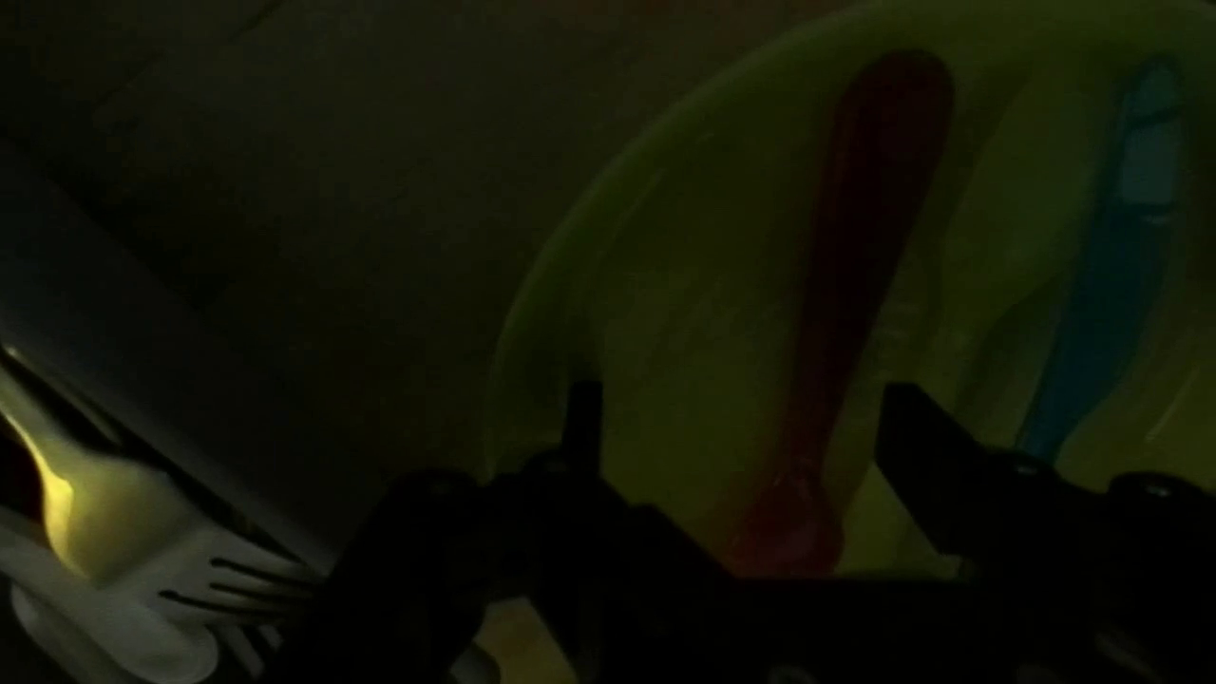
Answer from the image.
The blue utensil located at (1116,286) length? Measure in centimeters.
~8.6 cm
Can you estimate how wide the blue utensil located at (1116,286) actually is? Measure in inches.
~0.8 in
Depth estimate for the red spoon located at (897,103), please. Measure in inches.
~5.3 in
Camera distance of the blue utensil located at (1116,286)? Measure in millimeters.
~160 mm
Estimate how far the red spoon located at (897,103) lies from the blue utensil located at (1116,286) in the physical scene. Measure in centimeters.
~7.4 cm
